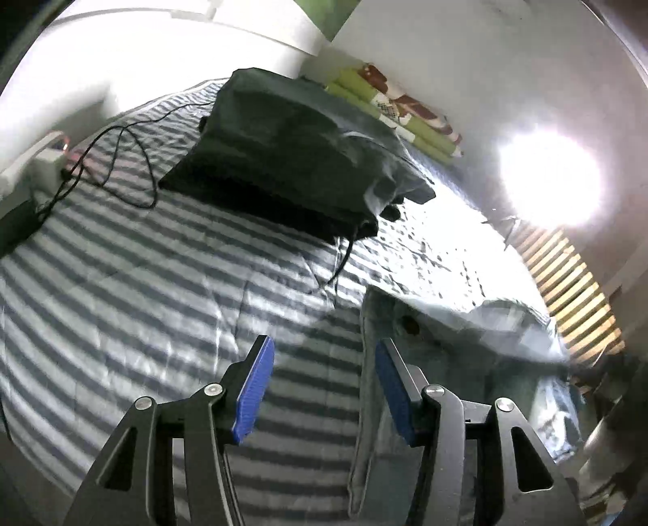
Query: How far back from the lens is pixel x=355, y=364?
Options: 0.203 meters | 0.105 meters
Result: 0.203 meters
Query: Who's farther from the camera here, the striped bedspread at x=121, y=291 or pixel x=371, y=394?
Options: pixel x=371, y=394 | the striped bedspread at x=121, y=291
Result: pixel x=371, y=394
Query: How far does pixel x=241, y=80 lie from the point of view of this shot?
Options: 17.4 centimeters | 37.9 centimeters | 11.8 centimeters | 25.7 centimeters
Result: 17.4 centimeters
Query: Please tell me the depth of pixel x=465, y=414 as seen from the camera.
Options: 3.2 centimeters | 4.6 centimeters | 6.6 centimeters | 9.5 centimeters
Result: 6.6 centimeters
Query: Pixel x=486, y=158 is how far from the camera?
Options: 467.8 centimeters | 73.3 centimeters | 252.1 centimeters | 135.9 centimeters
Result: 135.9 centimeters
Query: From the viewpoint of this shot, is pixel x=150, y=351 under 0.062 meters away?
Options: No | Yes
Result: No
